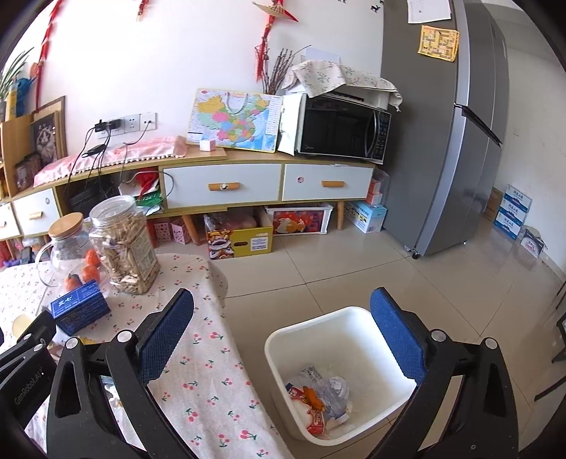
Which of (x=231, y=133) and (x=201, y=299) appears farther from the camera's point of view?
(x=231, y=133)

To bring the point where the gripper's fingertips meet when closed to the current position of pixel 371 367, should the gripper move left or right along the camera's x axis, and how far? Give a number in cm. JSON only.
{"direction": "right", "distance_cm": 18.9}

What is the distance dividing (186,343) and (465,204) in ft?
4.460

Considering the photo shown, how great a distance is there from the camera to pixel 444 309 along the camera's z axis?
710mm

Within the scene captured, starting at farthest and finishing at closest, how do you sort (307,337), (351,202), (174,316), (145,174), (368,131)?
(351,202) > (368,131) > (145,174) > (307,337) > (174,316)

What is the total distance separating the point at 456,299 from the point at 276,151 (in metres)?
1.116

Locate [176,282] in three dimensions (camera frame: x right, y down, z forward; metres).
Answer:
(-0.188, 0.092, 0.346)

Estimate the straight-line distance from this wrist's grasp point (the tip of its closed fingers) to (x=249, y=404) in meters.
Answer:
0.188

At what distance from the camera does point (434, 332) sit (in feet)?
0.209

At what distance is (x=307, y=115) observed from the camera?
73.5 cm

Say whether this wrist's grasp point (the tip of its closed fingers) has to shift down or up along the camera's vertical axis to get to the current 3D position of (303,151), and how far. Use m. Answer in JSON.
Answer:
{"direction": "up", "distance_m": 0.344}

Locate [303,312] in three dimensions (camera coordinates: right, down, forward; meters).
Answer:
(0.070, 0.279, 0.708)

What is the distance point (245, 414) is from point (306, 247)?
869mm

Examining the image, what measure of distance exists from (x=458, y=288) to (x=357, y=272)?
1.910 ft

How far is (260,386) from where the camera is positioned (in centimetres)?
46.8

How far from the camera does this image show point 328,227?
3.936 feet

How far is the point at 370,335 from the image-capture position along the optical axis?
37.7 centimetres

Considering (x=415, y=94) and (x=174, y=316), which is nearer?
(x=174, y=316)

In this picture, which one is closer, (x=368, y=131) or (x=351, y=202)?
(x=368, y=131)

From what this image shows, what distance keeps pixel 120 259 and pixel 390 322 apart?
36.4 centimetres

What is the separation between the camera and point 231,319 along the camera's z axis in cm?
65.0

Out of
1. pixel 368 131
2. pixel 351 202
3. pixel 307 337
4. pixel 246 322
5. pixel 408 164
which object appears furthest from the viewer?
pixel 351 202

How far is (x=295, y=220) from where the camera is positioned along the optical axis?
1072mm

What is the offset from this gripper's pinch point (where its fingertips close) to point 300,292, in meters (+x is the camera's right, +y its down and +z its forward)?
(0.063, 0.193, 0.657)

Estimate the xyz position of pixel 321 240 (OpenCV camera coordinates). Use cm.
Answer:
(19.2, 4.9, 109.6)

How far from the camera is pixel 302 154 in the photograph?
2.991 feet

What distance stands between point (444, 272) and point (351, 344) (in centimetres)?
87.2
